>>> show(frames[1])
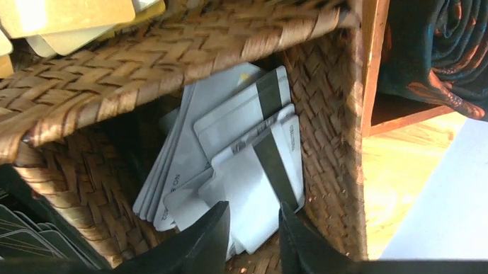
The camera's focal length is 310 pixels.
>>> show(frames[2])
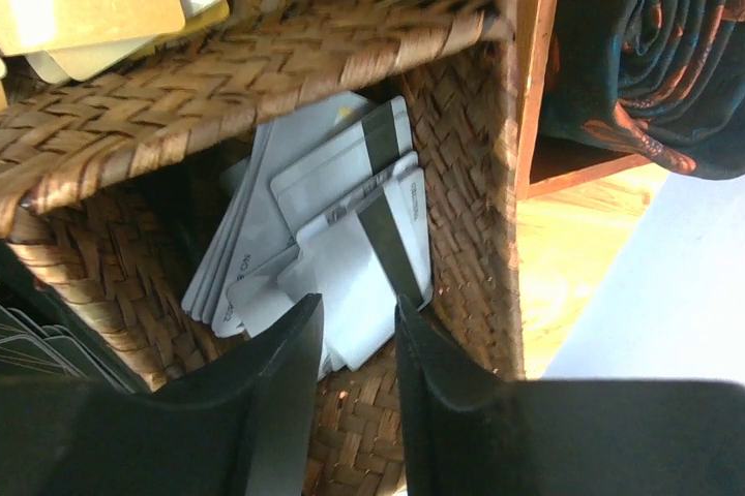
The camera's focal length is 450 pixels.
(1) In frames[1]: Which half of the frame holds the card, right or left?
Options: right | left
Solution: left
